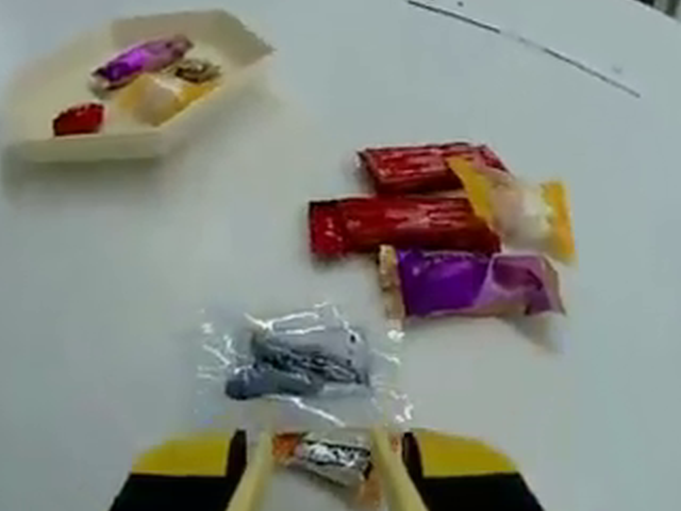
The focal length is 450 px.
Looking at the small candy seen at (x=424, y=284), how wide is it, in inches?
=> 1.0
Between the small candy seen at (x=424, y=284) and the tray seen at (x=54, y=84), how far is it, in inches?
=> 13.4
